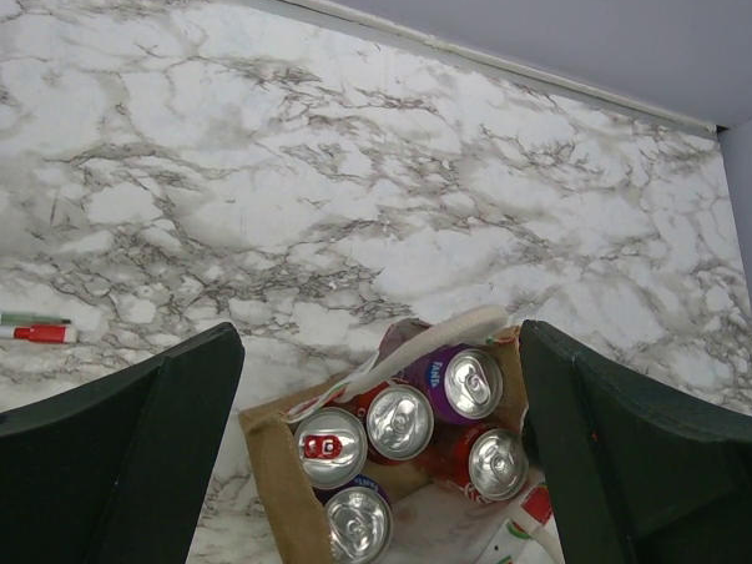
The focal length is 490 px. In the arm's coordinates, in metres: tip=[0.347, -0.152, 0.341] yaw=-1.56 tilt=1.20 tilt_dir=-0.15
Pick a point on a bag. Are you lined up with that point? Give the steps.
Bag: at (439, 527)
Going straight down, the gripper lands at: (254, 391)
Error right in the image ≈ 0.151 m
Error up in the image ≈ -0.111 m
Image right, in the arm's axes = (cos(yaw), sin(yaw)) = (cos(-1.56), sin(-1.56)) = (0.011, -1.000)
Image up, in the arm's axes = (-sin(yaw), cos(yaw)) = (1.000, 0.011)
Move = error right × image right + error up × image up = 0.151 × (0.011, -1.000) + (-0.111) × (1.000, 0.011) = (-0.109, -0.152) m
Target = tip + move = (0.347, -0.152) + (-0.109, -0.152) = (0.238, -0.304) m
Distance to move = √((-0.109)² + (-0.152)²) = 0.187 m
Lined up (within 0.02 m)? 0.187 ≥ 0.02, so no
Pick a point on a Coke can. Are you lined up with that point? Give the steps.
Coke can: at (478, 461)
Going straight down, the gripper lands at: (254, 391)
Error right in the image ≈ 0.158 m
Error up in the image ≈ -0.056 m
Image right, in the arm's axes = (cos(yaw), sin(yaw)) = (cos(-1.56), sin(-1.56)) = (0.011, -1.000)
Image up, in the arm's axes = (-sin(yaw), cos(yaw)) = (1.000, 0.011)
Move = error right × image right + error up × image up = 0.158 × (0.011, -1.000) + (-0.056) × (1.000, 0.011) = (-0.054, -0.159) m
Target = tip + move = (0.347, -0.152) + (-0.054, -0.159) = (0.293, -0.311) m
Distance to move = √((-0.054)² + (-0.159)²) = 0.168 m
Lined up (within 0.02 m)? 0.168 ≥ 0.02, so no
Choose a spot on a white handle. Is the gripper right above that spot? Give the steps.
White handle: at (472, 326)
Going straight down, the gripper lands at: (254, 391)
Error right in the image ≈ 0.072 m
Error up in the image ≈ 0.018 m
Image right, in the arm's axes = (cos(yaw), sin(yaw)) = (cos(-1.56), sin(-1.56)) = (0.011, -1.000)
Image up, in the arm's axes = (-sin(yaw), cos(yaw)) = (1.000, 0.011)
Move = error right × image right + error up × image up = 0.072 × (0.011, -1.000) + 0.018 × (1.000, 0.011) = (0.019, -0.072) m
Target = tip + move = (0.347, -0.152) + (0.019, -0.072) = (0.366, -0.224) m
Distance to move = √(0.019² + (-0.072)²) = 0.074 m
Lined up (within 0.02 m)? 0.074 ≥ 0.02, so no
